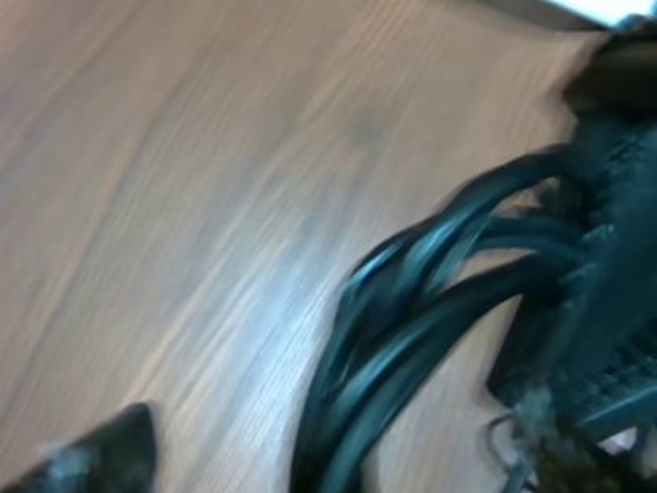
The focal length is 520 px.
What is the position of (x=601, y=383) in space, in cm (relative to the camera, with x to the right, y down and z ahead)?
(6.3, 3.2, 11.6)

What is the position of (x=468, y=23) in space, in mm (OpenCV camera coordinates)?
(131, -209, 478)

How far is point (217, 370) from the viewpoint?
39.7cm

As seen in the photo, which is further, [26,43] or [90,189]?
[26,43]

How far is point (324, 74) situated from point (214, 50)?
0.108m

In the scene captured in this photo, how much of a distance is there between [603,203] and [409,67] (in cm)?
38.7

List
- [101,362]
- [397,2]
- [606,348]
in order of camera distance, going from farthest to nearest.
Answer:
[397,2] > [101,362] > [606,348]

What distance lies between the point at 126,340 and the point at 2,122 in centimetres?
24.4

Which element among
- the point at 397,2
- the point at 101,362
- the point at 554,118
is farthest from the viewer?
the point at 397,2

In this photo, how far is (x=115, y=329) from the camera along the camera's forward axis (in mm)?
413

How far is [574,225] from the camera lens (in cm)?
11.5

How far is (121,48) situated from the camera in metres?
0.498

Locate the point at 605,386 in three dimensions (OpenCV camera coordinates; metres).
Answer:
(0.064, 0.033, 0.116)

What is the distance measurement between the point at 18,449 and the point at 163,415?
0.360 feet

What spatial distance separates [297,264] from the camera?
41.8 cm

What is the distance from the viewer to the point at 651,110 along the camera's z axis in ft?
0.370

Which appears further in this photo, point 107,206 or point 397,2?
point 397,2

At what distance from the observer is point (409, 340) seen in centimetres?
9.8

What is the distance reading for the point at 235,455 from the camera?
37.7 centimetres

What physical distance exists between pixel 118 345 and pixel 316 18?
341mm

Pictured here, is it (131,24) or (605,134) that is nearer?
(605,134)

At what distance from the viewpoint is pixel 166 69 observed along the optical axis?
0.487 metres

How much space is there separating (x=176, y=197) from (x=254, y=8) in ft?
0.667
